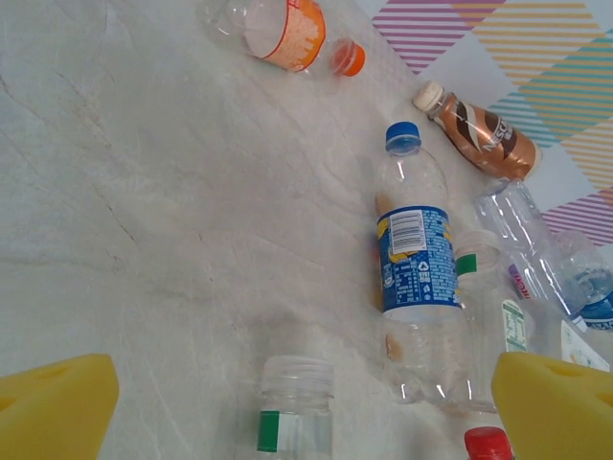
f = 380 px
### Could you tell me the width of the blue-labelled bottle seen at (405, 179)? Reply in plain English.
Looks like 5.4 cm.

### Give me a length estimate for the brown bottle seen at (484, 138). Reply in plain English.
It measures roughly 16.2 cm.

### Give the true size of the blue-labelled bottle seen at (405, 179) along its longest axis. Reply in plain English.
Best guess, 23.5 cm.

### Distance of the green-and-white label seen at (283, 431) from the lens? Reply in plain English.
The green-and-white label seen at (283, 431) sits about 18.7 cm away.

